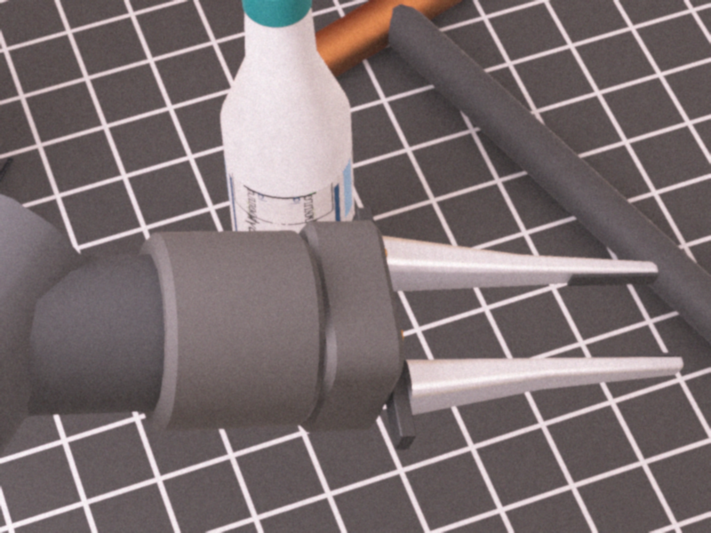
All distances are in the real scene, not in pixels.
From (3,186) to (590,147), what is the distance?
31.5cm

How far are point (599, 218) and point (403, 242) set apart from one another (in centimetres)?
31.7

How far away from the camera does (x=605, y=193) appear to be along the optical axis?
3.601 feet

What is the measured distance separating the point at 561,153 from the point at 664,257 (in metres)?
0.083

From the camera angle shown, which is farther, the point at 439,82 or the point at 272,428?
the point at 439,82

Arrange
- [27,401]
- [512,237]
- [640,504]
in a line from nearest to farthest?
[27,401] → [640,504] → [512,237]

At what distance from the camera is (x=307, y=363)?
74.3 cm

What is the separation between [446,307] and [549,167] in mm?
94

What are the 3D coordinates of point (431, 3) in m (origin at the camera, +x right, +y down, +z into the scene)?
(0.042, -0.146, 1.185)

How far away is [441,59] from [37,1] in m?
0.240

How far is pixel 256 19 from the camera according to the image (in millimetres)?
916

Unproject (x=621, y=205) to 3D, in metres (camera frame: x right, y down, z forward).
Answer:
(0.136, -0.031, 1.093)

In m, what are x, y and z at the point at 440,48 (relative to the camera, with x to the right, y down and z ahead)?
(0.046, -0.118, 1.158)

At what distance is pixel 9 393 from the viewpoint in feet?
2.351

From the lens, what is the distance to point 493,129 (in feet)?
3.719

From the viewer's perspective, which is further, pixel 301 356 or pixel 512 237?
pixel 512 237

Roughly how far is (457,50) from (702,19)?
5.80 inches

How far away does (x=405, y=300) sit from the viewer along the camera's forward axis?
109.2 centimetres

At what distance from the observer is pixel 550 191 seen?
111.6 centimetres

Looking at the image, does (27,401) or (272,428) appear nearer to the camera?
(27,401)

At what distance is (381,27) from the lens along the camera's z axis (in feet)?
3.847

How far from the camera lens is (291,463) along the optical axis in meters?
1.037

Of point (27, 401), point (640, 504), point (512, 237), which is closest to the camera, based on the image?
point (27, 401)
